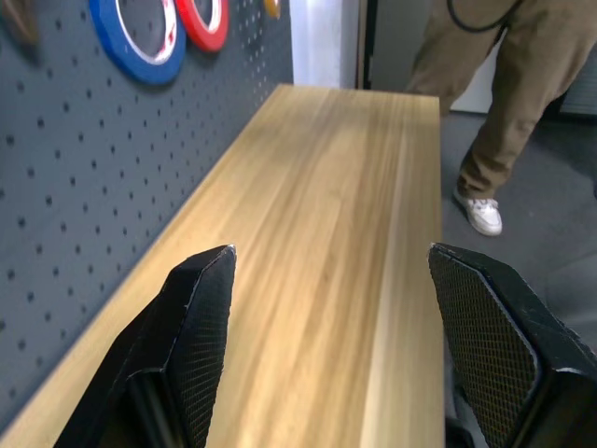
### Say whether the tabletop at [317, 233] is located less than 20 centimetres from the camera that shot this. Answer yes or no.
no

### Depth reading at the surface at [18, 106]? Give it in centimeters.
22.3

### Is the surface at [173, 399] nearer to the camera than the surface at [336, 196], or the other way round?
surface at [173, 399]

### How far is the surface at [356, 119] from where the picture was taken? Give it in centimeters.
57.1

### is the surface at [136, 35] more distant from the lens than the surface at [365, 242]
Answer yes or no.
no

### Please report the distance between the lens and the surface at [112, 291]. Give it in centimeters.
33.4

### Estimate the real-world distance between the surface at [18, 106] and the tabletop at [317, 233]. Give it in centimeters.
25.8

